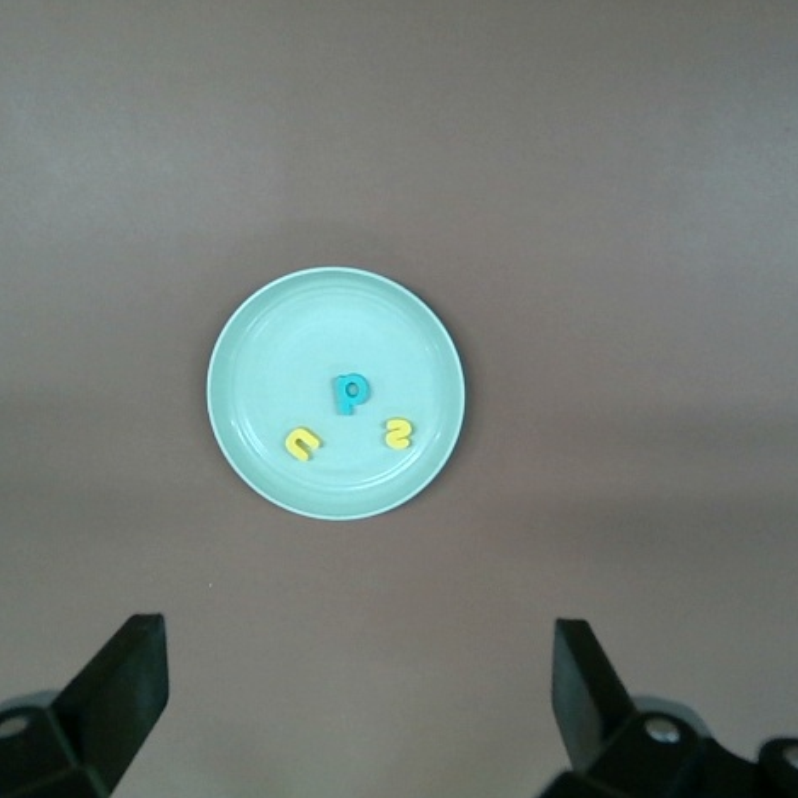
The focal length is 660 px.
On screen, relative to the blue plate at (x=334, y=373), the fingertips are lower.
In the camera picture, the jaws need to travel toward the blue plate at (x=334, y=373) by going up.
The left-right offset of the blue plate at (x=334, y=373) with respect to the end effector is 4.5cm left.
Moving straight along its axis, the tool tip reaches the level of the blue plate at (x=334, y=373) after 36.6cm.
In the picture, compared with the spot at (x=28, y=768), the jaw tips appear higher.
